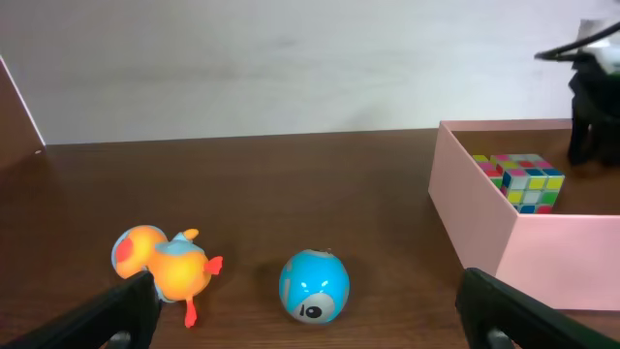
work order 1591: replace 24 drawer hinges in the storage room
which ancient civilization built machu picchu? machu picchu was built by the inca.
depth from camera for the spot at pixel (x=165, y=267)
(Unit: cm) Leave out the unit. 27
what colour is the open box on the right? the open box is pink.
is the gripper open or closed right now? the gripper is open.
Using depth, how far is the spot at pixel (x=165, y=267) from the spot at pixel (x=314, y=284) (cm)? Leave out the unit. 13
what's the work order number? the work order number is 1591.
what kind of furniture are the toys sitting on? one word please table
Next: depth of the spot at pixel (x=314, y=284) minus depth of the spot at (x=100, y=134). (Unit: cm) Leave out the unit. -38
